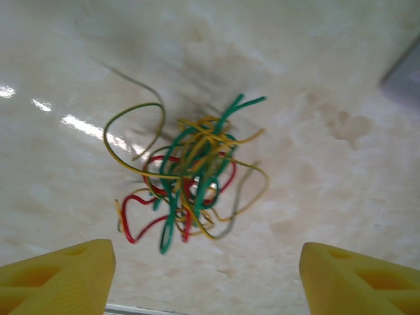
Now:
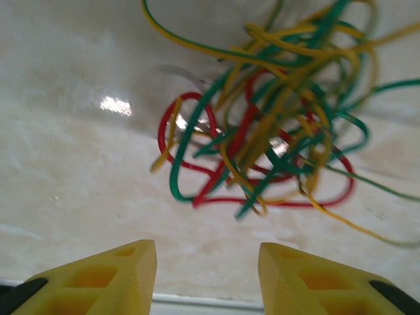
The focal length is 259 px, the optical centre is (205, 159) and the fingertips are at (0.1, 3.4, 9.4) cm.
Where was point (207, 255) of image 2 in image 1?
[168, 278]
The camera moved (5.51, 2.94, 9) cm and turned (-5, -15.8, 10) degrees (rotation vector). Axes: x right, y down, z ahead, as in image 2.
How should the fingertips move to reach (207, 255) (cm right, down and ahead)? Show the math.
Same point in image 1: (168, 278)
Lens distortion: small
Corrected for the turn = (168, 278) rotated by (5, 15.8, -10) degrees = (258, 251)
Shift in x = 258 − 207 = 51 px
Pixels from centre = 258 − 205 = 53 px
Depth = (focal length × move right − pixels from centre × move ahead) / shift = (259 × 5.51 − 53 × 9) / 51 = (1427.09 − 477) / 51 = 950.09 / 51 = 18.6 cm
Right of the camera = (x − centre x) × depth / focal length = (207 − 205) × 18.6 / 259 = 0.1 cm
Down from the camera = (y − centre y) × depth / focal length = (255 − 159) × 18.6 / 259 = 6.9 cm
Offset = (right, down, depth) − fingertips = (0.1, 6.9, 18.6) − (0.1, 3.4, 9.4) = (0.0, 3.5, 9.2) cm
Between the fingers? no
